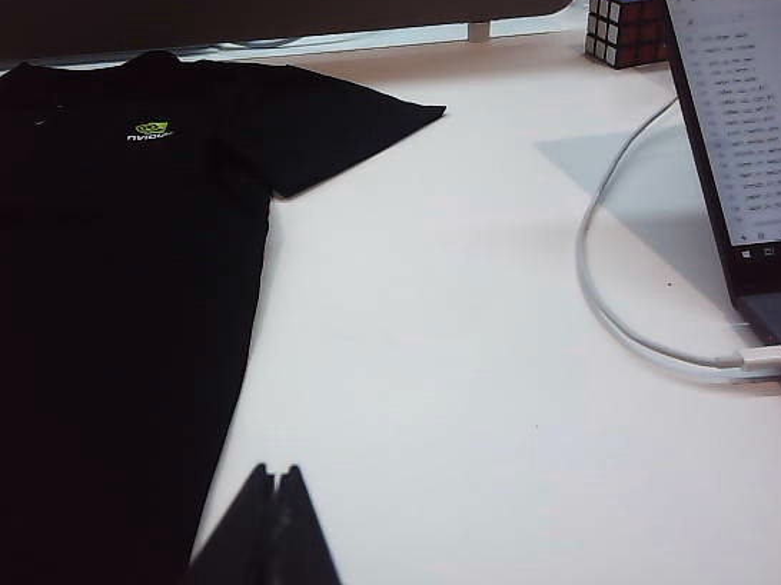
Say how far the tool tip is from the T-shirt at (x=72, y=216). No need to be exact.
15 in
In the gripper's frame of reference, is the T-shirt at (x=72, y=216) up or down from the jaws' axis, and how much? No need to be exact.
5 in down
